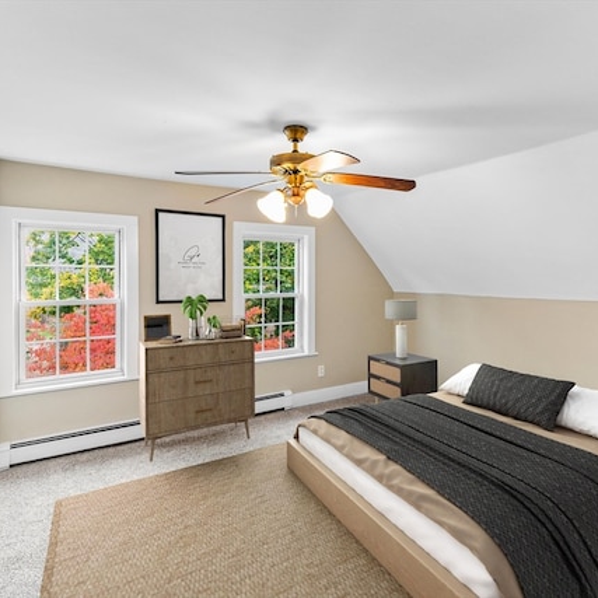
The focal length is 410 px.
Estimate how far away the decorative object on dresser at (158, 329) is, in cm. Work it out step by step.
Edge pixels: (143, 328), (171, 328)
Actual size ≈ 25.4 cm
Size in the image = 171 - 143 = 28 px
Depth = focal length * actual size / size in the image = 410 * 25.4 / 28 = 371.9 cm
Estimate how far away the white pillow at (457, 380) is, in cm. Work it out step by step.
Edge pixels: (444, 392), (480, 363)
Actual size ≈ 37.6 cm
Size in the image = sqrt((480 - 444)^2 + (392 - 363)^2) = 46 px
Depth = focal length * actual size / size in the image = 410 * 37.6 / 46 = 335.1 cm
